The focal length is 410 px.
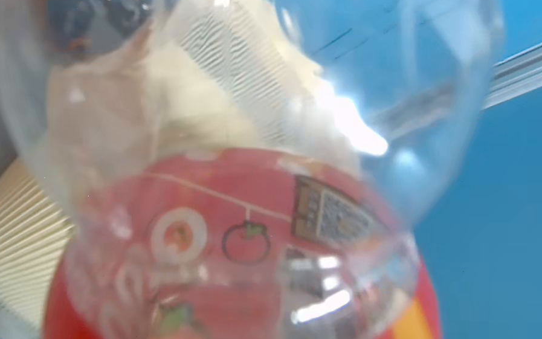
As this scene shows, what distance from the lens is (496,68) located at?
67.2cm

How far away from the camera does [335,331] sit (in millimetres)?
80

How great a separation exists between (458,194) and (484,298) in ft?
0.483

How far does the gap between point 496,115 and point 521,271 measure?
225 mm

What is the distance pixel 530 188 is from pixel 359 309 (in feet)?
2.227

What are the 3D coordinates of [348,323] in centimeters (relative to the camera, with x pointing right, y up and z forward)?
(1.4, -2.6, 8.3)

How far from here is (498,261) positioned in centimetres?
66.7

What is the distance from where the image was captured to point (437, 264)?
71.8cm

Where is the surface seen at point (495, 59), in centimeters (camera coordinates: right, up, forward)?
(35.4, 16.7, 65.2)

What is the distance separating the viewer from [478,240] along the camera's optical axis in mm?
689

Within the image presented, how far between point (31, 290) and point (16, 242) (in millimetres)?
50

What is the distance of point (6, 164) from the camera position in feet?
1.422

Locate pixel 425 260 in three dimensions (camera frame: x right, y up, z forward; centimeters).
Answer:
(25.4, -13.3, 73.1)

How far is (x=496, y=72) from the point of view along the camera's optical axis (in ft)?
2.209

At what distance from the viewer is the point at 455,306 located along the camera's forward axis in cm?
69.4

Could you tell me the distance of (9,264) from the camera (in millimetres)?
347
